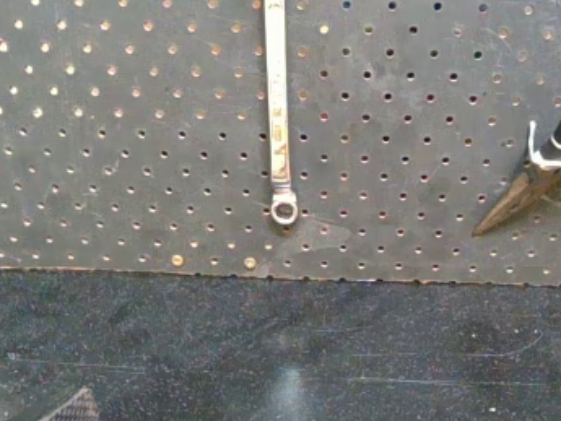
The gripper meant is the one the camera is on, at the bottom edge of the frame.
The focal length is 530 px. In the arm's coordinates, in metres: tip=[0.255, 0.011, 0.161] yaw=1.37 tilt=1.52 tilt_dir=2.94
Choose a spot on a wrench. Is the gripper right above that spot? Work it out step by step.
Wrench: pixel (272, 75)
Spot straight below the gripper: below the picture
Gap right in the picture: about -0.057 m
Gap up in the picture: about 0.246 m
Picture right, in the arm's axes = (cos(yaw), sin(yaw)) = (cos(1.37), sin(1.37)) = (0.199, 0.980)
Picture up, in the arm's axes = (-sin(yaw), cos(yaw)) = (-0.980, 0.199)
Move = gap right * picture right + gap up * picture up = -0.057 * (0.199, 0.980) + 0.246 * (-0.980, 0.199) = (-0.252, -0.007) m
Goal = tip + move = (0.255, 0.011) + (-0.252, -0.007) = (0.003, 0.004) m
Length of the move = sqrt((-0.252)^2 + (-0.007)^2) = 0.252 m
Lined up (within 0.02 m)? 0.252 >= 0.02, so no
